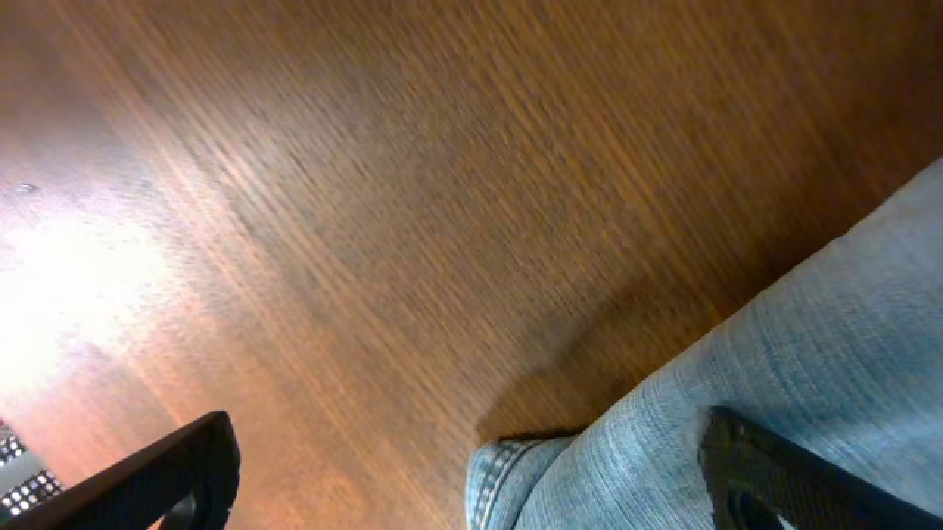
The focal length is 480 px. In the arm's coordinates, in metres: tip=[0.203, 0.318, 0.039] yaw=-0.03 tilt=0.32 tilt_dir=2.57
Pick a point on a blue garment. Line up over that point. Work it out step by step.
Blue garment: pixel (819, 361)
Where the gripper would land: (516, 332)
Offset right in the picture ≈ 0.063 m
Offset up in the picture ≈ 0.019 m, ignoring height (the point only appears below the landing spot because of the viewpoint)
Picture right, in the arm's axes = (cos(yaw), sin(yaw)) = (cos(-0.03), sin(-0.03)) = (1.000, -0.030)
Picture up, in the arm's axes = (-sin(yaw), cos(yaw)) = (0.030, 1.000)
Move = offset right × picture right + offset up × picture up = 0.063 × (1.000, -0.030) + 0.019 × (0.030, 1.000) = (0.064, 0.017) m
New position = tip + move = (0.203, 0.318) + (0.064, 0.017) = (0.267, 0.335) m
Distance to move = √(0.064² + 0.017²) = 0.066 m
Lined up already (within 0.02 m)? 0.066 ≥ 0.02, so no
